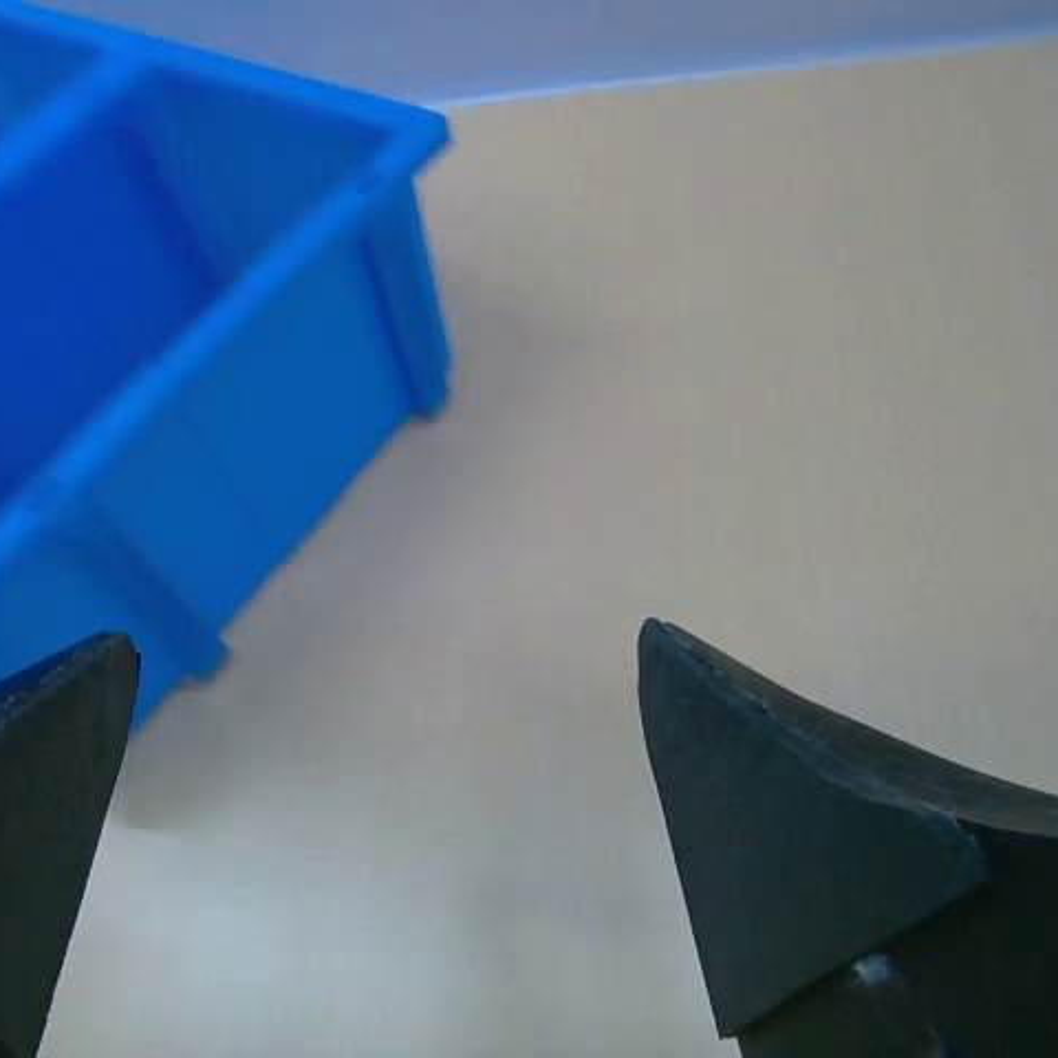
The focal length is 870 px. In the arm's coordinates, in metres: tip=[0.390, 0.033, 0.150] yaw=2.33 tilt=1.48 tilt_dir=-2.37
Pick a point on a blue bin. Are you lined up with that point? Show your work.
Blue bin: pixel (73, 309)
Going straight down, the gripper lands at: (490, 857)
Gap right in the picture ≈ -0.152 m
Gap up in the picture ≈ 0.212 m
Picture right, in the arm's axes = (cos(yaw), sin(yaw)) = (cos(2.33), sin(2.33)) = (-0.688, 0.725)
Picture up, in the arm's axes = (-sin(yaw), cos(yaw)) = (-0.725, -0.688)
Move = gap right · picture right + gap up · picture up = -0.152 · (-0.688, 0.725) + 0.212 · (-0.725, -0.688) = (-0.049, -0.256) m
Target = tip + move = (0.390, 0.033) + (-0.049, -0.256) = (0.341, -0.223) m
Length of the move = √((-0.049)² + (-0.256)²) = 0.261 m
Lined up (within 0.02 m)? 0.261 ≥ 0.02, so no
